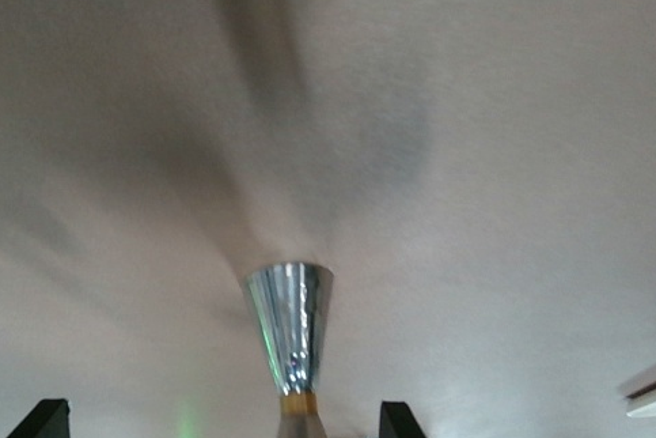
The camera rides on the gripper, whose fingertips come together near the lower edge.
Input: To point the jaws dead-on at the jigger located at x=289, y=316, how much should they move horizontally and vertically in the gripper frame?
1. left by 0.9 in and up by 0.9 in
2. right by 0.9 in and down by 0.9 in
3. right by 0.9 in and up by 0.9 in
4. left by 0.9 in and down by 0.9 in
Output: 3.
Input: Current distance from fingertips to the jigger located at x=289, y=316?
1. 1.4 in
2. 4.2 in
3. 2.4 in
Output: 3.
